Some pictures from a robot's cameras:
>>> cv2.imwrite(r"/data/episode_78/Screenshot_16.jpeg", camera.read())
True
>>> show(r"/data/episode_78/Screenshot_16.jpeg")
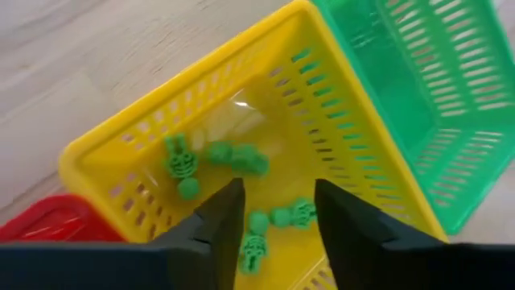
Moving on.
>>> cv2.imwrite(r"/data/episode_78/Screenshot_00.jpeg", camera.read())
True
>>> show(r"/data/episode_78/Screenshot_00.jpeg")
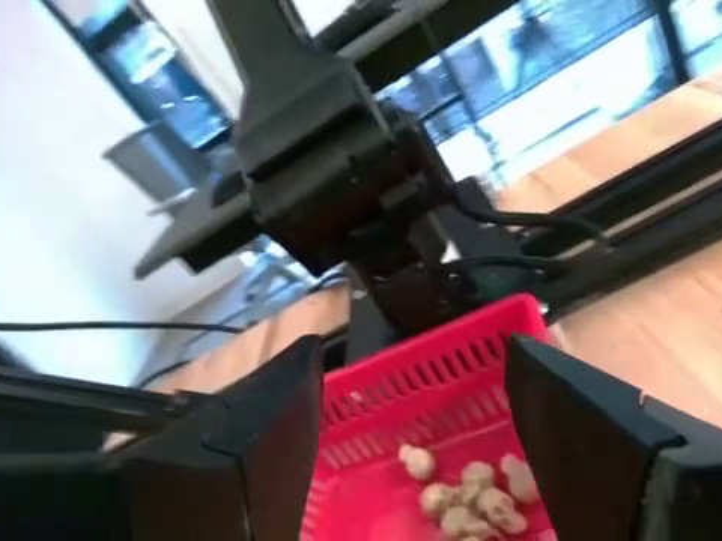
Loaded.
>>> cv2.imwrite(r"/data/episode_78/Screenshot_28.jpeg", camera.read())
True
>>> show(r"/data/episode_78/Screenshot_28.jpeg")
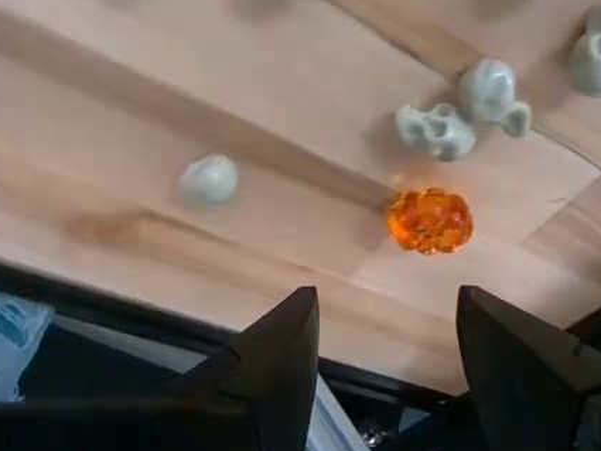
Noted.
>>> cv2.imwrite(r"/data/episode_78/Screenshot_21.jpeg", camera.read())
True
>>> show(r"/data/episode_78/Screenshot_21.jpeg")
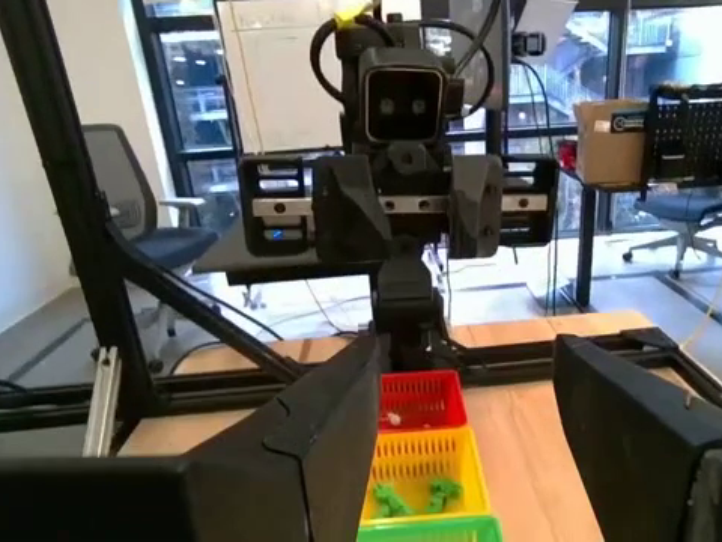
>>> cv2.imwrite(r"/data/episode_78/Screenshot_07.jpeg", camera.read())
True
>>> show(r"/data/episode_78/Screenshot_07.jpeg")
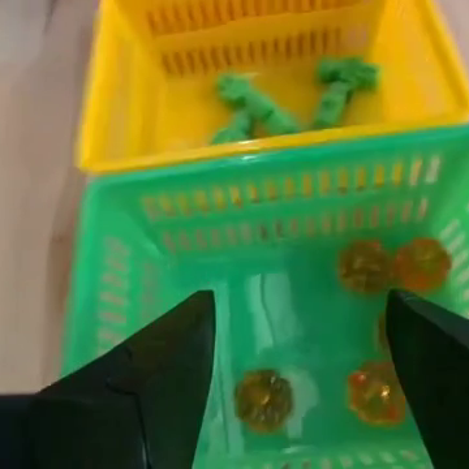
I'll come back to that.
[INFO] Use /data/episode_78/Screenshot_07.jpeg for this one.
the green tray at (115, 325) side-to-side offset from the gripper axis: Left 7 cm
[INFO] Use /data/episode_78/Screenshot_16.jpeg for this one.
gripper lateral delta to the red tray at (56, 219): Left 7 cm
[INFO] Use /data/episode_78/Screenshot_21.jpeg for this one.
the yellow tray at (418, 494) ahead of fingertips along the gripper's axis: 28 cm
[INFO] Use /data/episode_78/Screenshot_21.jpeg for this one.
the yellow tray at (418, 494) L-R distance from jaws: Left 2 cm
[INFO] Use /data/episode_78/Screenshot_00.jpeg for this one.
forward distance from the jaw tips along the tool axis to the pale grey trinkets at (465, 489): 6 cm
